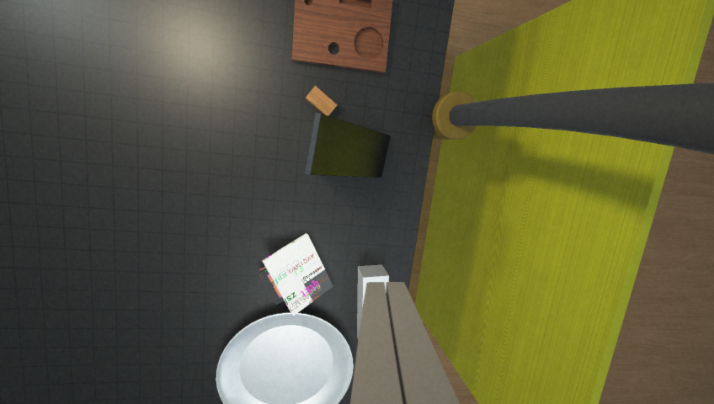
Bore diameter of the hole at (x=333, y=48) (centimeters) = 2.0
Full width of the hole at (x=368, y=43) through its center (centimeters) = 5.3
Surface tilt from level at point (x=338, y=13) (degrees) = 0
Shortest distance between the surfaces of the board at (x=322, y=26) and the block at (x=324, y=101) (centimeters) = 3.8
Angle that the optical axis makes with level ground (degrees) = 74
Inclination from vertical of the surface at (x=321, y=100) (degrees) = 90
